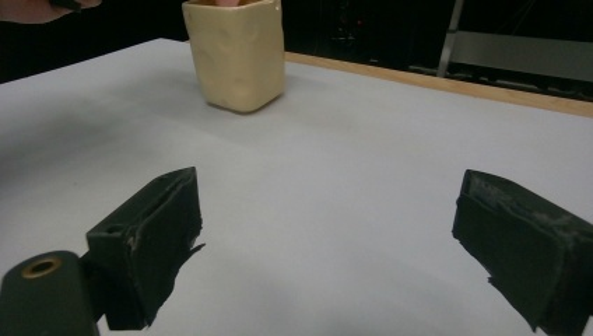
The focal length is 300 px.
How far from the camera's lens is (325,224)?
212 mm

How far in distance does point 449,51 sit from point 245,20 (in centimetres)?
150.3

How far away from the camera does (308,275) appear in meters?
0.18

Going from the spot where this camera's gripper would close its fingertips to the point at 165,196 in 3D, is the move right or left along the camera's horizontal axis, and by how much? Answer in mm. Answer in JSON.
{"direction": "left", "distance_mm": 41}

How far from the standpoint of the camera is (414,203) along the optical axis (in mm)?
225

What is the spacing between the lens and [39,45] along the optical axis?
724 millimetres

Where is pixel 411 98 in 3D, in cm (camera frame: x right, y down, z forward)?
(13.8, -8.3, 35.9)

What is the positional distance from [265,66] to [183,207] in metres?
0.27

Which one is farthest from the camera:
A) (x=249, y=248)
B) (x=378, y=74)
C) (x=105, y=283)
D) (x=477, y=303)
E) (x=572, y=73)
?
(x=572, y=73)

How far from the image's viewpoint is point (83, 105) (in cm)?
38.1

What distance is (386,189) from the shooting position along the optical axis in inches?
9.36

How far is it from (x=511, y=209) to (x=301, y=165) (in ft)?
0.66

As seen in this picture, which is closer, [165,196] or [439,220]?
[165,196]

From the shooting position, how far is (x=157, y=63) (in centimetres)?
49.0

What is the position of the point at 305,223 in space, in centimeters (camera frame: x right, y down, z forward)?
(0.7, 3.8, 21.3)

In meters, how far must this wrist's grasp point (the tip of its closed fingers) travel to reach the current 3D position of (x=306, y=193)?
0.13

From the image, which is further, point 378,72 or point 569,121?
point 378,72

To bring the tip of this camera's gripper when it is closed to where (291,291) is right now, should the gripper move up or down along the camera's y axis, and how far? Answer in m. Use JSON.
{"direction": "down", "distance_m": 0.062}

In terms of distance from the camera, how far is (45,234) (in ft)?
0.70

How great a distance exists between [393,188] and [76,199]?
25.3 centimetres

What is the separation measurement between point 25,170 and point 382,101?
36.7 centimetres

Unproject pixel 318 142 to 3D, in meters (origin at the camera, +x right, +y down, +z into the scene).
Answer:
(0.022, -0.026, 0.294)

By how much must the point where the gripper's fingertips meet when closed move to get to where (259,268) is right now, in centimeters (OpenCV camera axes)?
(-3.1, 5.3, 7.4)

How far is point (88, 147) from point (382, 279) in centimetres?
29.9

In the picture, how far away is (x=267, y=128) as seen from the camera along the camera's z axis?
318 millimetres

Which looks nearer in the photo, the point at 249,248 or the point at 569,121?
the point at 249,248

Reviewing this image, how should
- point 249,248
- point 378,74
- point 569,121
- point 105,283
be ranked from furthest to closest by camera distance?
point 378,74
point 569,121
point 249,248
point 105,283
